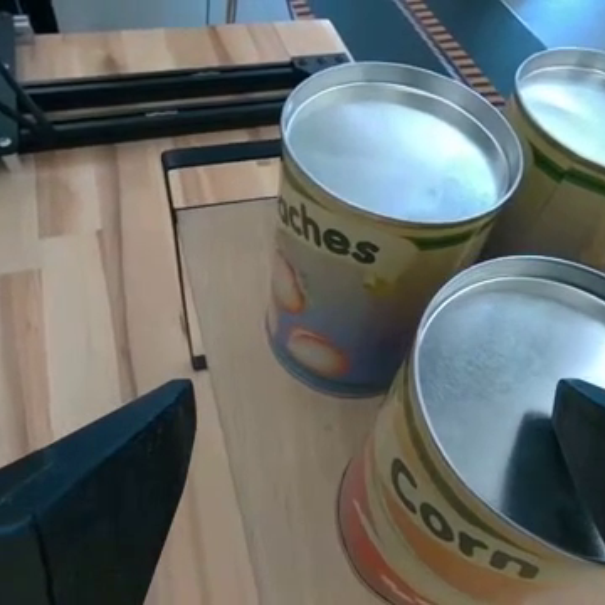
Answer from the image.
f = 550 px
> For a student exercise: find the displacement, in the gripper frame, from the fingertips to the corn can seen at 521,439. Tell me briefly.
24 millimetres to the right, 3 millimetres down and 10 millimetres back in the gripper frame.
